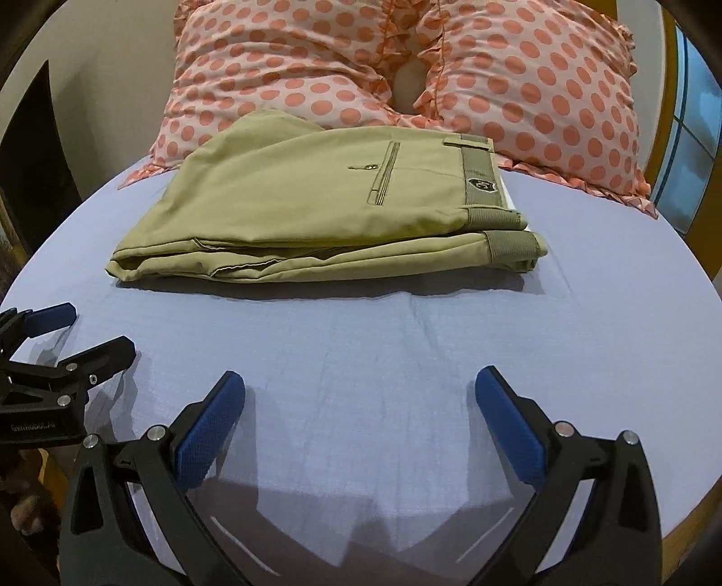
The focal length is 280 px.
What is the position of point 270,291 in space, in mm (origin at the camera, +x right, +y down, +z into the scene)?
(-52, -1, 154)

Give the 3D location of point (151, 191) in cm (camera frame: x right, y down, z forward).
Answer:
(-28.8, -14.0, 28.2)

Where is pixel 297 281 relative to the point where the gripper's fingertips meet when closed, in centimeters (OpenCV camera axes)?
(-3.5, -4.3, 1.5)

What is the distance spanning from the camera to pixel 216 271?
140 mm

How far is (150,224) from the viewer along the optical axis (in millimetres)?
181

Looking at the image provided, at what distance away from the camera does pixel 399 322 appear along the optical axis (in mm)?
137

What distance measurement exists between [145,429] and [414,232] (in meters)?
0.17

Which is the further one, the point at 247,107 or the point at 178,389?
the point at 247,107

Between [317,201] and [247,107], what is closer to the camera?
[317,201]

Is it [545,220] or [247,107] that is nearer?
[545,220]

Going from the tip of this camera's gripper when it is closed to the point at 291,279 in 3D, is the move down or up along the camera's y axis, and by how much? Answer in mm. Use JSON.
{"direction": "up", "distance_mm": 44}

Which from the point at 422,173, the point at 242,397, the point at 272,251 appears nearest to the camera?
the point at 242,397

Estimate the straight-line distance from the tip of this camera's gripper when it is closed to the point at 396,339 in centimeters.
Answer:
2.1

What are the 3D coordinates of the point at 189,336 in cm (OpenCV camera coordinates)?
(-9.6, 2.3, 13.2)

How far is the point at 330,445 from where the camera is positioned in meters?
0.10

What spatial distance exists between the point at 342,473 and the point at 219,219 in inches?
6.64

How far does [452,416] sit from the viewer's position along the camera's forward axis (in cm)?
10.4

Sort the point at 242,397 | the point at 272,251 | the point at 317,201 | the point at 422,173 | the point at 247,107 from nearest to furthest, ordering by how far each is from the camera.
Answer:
the point at 242,397, the point at 272,251, the point at 317,201, the point at 422,173, the point at 247,107

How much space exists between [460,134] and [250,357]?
29.4 cm

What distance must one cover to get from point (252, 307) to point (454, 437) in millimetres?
120

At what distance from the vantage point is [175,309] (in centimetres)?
14.4

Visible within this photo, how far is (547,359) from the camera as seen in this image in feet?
0.39

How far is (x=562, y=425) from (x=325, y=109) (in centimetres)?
39.7

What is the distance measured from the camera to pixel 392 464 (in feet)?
0.30

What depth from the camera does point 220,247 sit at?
14.4cm

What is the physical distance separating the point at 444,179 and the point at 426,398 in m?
0.16

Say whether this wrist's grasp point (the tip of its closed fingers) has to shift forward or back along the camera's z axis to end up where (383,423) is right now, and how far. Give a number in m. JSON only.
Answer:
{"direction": "back", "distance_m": 0.026}
